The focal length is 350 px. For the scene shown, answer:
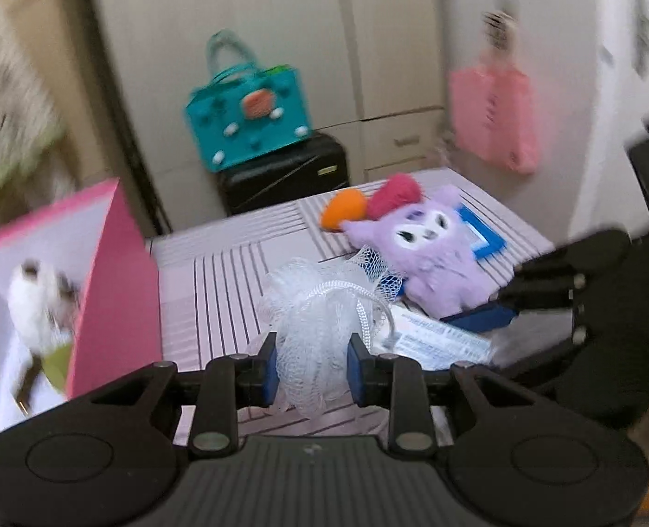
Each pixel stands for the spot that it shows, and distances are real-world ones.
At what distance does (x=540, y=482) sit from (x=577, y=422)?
0.99 inches

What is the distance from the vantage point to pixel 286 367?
0.146 meters

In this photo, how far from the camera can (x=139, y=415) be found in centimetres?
6.4

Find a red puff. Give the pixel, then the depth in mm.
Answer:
[393, 191], 324 mm

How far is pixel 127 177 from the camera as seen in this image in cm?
109.6

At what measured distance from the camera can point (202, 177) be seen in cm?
101.7

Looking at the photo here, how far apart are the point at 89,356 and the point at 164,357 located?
4.97 inches

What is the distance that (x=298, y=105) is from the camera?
83.0cm

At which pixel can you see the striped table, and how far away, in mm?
[223, 290], 309 mm

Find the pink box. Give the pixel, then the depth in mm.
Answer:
[117,279], 203 mm

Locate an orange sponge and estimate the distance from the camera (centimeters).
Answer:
[344,205], 34.3 centimeters

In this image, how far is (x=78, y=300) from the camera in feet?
0.882

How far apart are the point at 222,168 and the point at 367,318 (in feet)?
2.602

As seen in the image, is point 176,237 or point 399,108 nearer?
point 176,237

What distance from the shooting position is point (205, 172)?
1.010 meters

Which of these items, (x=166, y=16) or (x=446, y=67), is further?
(x=446, y=67)

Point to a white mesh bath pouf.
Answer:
(323,317)

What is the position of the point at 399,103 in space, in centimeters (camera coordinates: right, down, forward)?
(26.5, -55.6, 110.1)

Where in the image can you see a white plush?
(35, 298)

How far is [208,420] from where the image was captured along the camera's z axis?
6.8 centimetres

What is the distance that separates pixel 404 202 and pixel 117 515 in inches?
12.74

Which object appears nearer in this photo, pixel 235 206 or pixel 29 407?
pixel 29 407

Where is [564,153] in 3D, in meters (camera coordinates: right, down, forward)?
(0.608, -0.271, 0.684)
